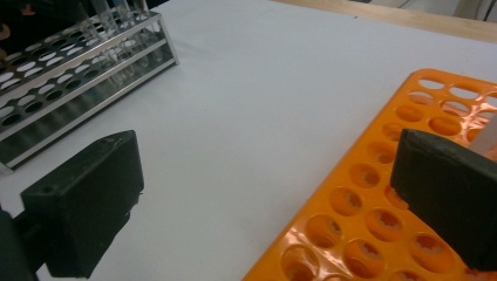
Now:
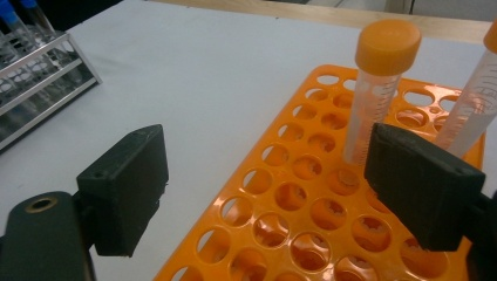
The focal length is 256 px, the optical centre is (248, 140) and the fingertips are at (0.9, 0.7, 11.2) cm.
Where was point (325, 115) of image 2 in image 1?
[432, 119]
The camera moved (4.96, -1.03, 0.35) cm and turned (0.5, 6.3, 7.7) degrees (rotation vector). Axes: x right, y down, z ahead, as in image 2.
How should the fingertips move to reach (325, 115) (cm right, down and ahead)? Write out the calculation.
Same point in image 1: (432, 119)
Lens distortion: small
With the camera's turn undone = (432, 119) rotated by (-0.5, -6.3, -7.7) degrees = (388, 102)
Parallax in x = 388 - 325 = 63 px
Pixels from centre = 388 - 248 = 140 px
Depth = (focal length * move right - pixels from centre * move ahead) / parallax = (256 * 4.96 - 140 * 0.35) / 63 = (1269.76 - 49) / 63 = 1220.76 / 63 = 19.4 cm
Right of the camera = (x - centre x) * depth / focal length = (325 - 248) * 19.4 / 256 = 5.8 cm
Down from the camera = (y - centre y) * depth / focal length = (115 - 140) * 19.4 / 256 = -1.9 cm
Offset = (right, down, depth) - fingertips = (5.8, -1.9, 19.4) - (0.9, 0.7, 11.2) = (4.9, -2.6, 8.2) cm
Between the fingers? no
